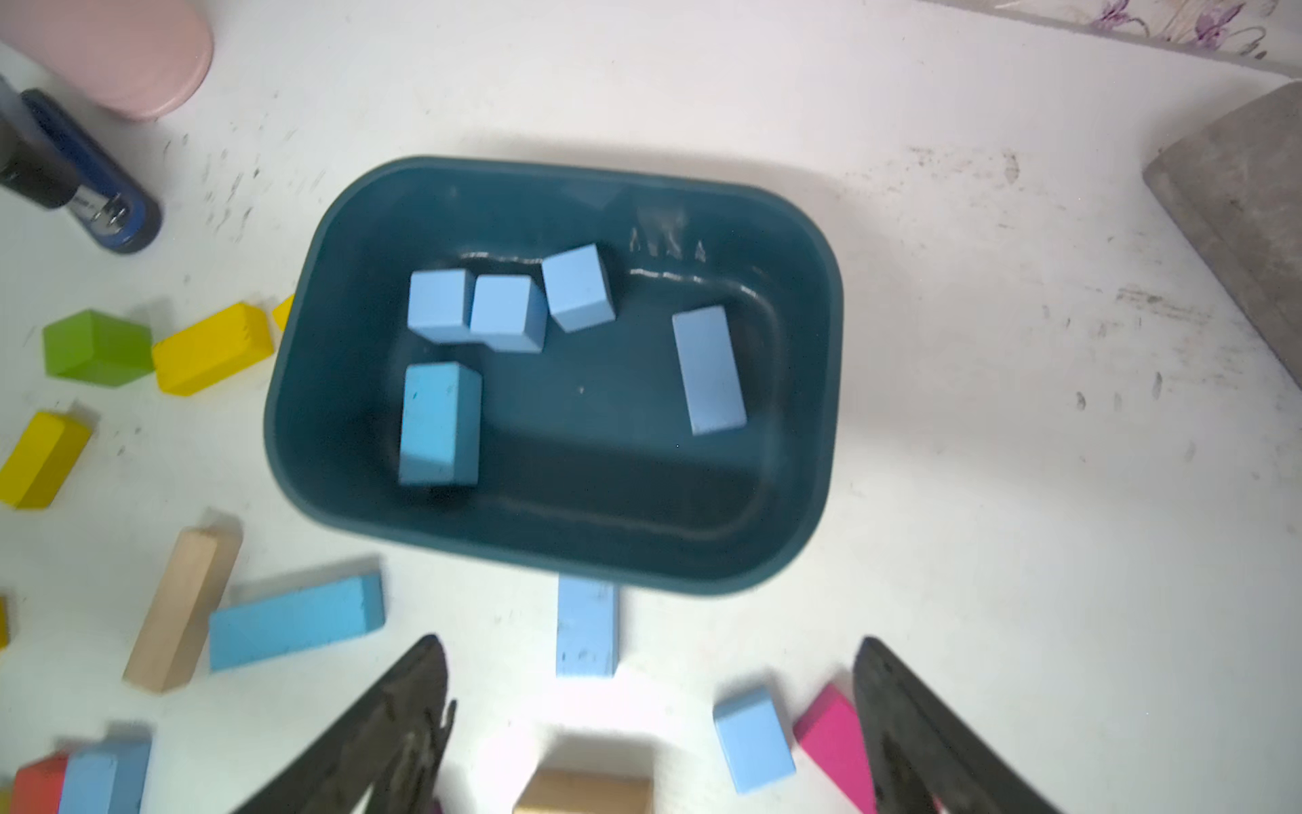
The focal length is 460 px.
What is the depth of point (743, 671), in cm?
23.0
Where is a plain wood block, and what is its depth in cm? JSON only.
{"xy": [196, 574], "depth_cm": 24.6}
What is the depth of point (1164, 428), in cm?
23.6
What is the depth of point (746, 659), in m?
0.230
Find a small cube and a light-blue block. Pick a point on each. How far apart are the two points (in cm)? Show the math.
Small cube: at (576, 283), depth ~ 24.1 cm
Light-blue block: at (314, 617), depth ~ 23.7 cm
Difference across the image ~ 21.1 cm
Depth difference = 24.1 - 23.7 = 0.4 cm
Distance = sqrt(difference across the image**2 + depth difference**2) = sqrt(21.1**2 + 0.4**2) = 21.1 cm
